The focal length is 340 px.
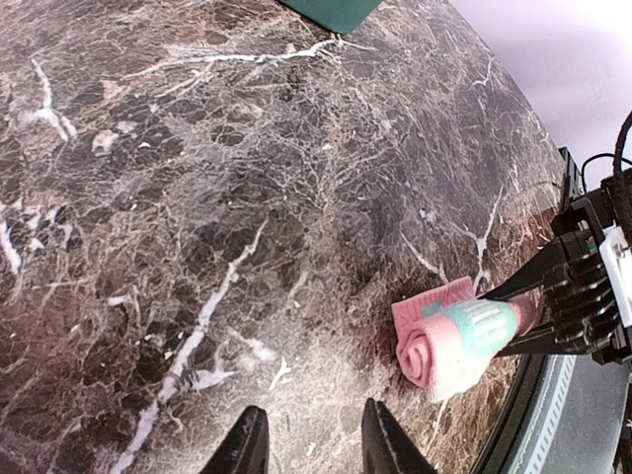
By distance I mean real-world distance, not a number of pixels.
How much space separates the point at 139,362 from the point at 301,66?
0.725ft

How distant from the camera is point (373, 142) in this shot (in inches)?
9.52

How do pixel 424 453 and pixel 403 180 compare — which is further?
pixel 403 180

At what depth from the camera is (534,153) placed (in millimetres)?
418

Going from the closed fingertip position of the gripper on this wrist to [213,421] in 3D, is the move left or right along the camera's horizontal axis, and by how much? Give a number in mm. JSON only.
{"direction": "left", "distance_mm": 46}

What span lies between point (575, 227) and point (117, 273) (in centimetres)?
26.0

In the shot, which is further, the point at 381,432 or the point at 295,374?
the point at 295,374

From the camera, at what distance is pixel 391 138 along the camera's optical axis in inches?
9.97

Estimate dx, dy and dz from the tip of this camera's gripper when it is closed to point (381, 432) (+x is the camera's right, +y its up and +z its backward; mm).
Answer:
(15, 7, 21)

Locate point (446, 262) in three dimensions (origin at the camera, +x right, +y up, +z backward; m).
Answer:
(0.105, -0.018, -0.243)

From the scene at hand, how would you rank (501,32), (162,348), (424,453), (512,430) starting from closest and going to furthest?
1. (162,348)
2. (424,453)
3. (512,430)
4. (501,32)

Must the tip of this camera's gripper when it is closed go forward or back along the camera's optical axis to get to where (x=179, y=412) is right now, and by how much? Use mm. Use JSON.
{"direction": "forward", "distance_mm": 43}

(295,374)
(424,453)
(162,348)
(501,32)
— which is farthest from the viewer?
(501,32)

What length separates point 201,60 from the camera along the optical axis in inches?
7.59

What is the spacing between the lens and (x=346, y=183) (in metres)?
0.217

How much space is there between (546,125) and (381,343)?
638 millimetres

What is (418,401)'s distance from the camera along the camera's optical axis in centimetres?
19.6

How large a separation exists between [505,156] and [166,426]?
0.418 m

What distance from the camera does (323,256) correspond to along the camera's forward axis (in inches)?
7.60

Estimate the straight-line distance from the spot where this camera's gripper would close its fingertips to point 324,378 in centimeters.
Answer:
8.5

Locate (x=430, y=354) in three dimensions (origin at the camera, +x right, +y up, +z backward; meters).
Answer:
(0.063, -0.059, -0.160)

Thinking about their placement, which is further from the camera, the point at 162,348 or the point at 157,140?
the point at 157,140

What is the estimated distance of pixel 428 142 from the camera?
0.910 ft

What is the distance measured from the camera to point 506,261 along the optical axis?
28.8 cm

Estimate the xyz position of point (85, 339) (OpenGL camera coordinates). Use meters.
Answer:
(-0.098, -0.045, -0.123)

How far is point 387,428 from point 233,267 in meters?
0.115

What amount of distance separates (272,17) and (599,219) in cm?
27.5
